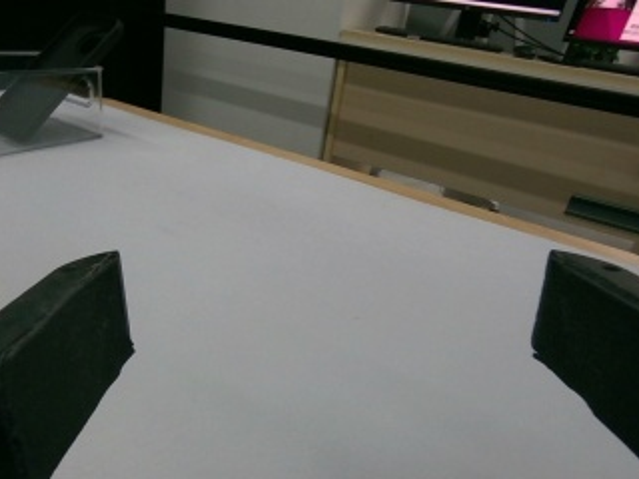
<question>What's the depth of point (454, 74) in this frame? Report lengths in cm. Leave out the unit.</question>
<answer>105.6</answer>
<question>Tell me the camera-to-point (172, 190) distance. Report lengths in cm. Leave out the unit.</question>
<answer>37.2</answer>
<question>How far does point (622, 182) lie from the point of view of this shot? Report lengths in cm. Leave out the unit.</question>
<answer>126.8</answer>
